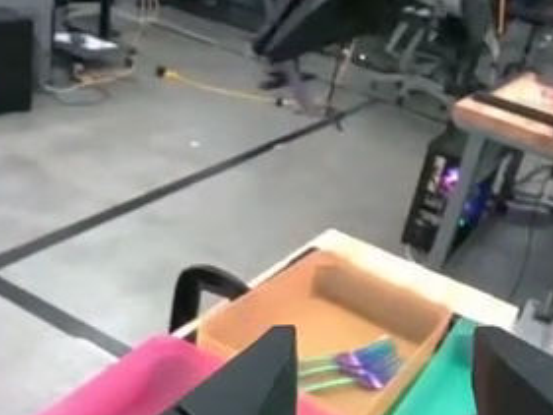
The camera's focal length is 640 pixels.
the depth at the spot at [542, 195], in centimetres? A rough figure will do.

309 cm.

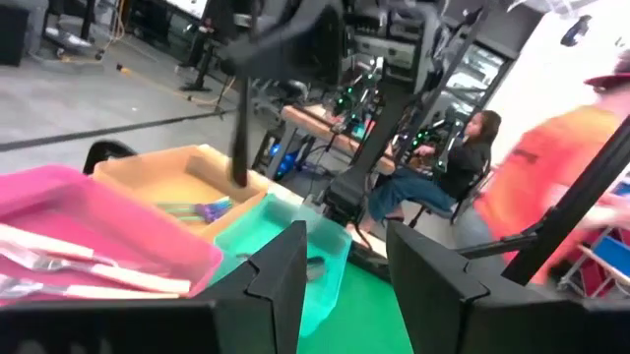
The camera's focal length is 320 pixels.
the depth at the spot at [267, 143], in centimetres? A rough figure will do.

271 cm.

